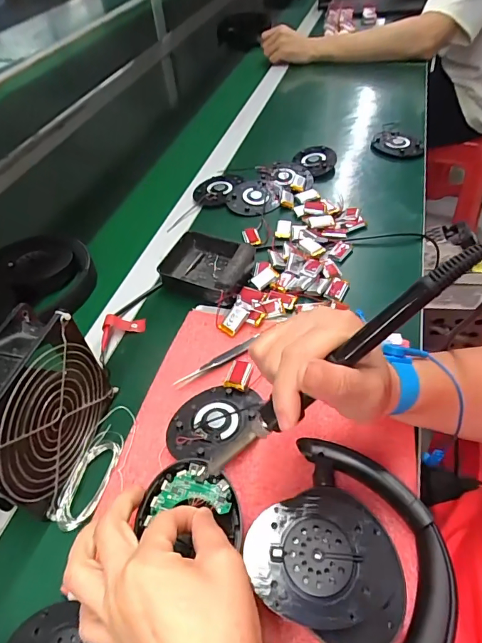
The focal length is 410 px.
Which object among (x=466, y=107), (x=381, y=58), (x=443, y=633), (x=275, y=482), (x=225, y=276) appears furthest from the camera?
(x=466, y=107)

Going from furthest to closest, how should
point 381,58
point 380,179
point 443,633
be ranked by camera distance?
point 381,58 → point 380,179 → point 443,633

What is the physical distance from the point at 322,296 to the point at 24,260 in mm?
363

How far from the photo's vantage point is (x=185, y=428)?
343 mm

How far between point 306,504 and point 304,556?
3.1cm

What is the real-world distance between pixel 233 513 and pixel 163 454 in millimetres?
78

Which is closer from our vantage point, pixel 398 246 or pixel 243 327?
pixel 243 327

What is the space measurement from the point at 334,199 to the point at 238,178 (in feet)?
0.501

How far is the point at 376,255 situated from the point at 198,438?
31.8 centimetres

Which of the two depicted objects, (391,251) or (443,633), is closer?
(443,633)

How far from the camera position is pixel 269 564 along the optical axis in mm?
249

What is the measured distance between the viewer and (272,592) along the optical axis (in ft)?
0.792

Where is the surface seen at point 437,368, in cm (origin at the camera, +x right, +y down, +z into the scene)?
(14.9, 3.5, 31.4)

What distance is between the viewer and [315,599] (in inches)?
9.32

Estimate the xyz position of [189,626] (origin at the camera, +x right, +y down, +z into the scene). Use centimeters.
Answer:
(-2.5, 14.4, 19.4)

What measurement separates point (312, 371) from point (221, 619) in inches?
5.00

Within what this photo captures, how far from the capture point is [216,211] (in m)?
0.581

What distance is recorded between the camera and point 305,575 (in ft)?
0.802

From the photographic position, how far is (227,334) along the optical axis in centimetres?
41.6

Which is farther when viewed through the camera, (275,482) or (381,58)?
(381,58)

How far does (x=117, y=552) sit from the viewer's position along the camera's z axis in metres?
0.234

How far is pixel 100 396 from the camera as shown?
1.183 ft

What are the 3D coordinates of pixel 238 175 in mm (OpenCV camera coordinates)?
(-3, -227, 633)
